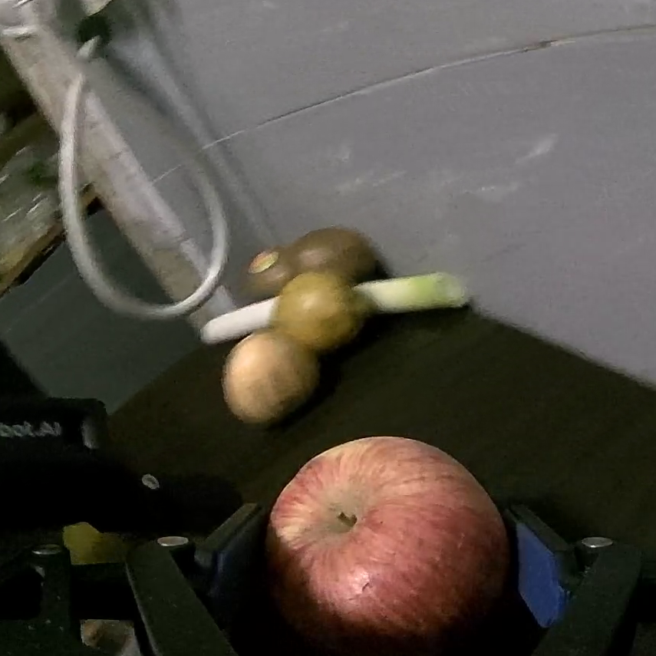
Pulling the white hose at (120, 301) to centre it in the picture: is the leading edge its left or right side? right
If we want the white hose at (120, 301) and the red apple at (385, 537) less likely to touch, which way should the white hose at (120, 301) be nudged sideways in the picture, left or right? left
